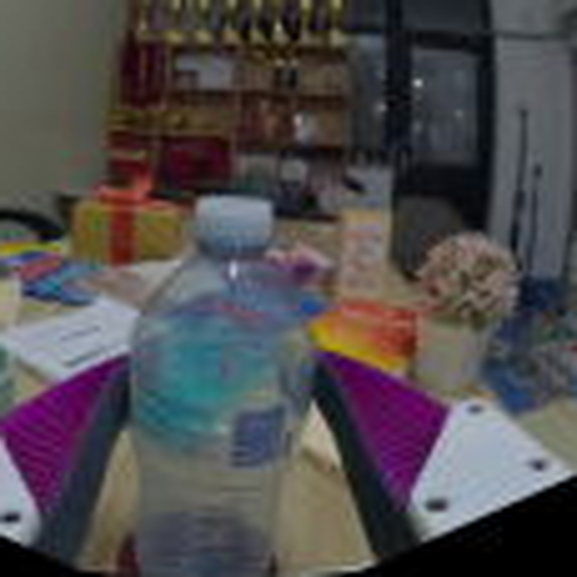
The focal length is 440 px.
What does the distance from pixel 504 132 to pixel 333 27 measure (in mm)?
1674

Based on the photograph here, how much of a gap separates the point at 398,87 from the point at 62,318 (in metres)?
3.320

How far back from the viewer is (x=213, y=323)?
0.121 m

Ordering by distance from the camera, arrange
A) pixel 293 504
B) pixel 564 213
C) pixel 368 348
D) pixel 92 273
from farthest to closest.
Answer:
1. pixel 564 213
2. pixel 92 273
3. pixel 368 348
4. pixel 293 504

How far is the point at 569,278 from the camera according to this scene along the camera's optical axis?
206.9 centimetres

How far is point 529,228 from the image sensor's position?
11.117ft

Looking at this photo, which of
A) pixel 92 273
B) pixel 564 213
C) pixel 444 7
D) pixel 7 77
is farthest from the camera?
pixel 564 213

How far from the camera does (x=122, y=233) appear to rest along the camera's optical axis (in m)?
0.794

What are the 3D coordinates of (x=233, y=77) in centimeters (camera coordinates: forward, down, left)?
(294.8, -154.2, 38.5)

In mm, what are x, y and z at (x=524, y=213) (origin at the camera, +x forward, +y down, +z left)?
(3354, -521, -2058)

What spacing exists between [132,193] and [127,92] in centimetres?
258.5

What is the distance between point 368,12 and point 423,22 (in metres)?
0.482

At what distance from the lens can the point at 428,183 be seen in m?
3.343

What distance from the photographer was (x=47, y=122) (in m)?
2.236

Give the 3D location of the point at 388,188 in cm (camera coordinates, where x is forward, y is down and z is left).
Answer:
(326.2, -73.9, -78.6)

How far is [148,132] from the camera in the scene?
9.964 ft

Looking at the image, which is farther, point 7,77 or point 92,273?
point 7,77

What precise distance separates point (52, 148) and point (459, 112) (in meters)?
3.083

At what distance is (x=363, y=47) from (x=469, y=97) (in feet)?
3.222

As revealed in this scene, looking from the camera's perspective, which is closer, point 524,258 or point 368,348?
point 368,348

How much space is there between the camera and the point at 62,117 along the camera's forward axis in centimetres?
237.1

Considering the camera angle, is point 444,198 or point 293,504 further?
point 444,198

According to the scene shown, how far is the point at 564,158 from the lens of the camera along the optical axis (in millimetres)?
3223
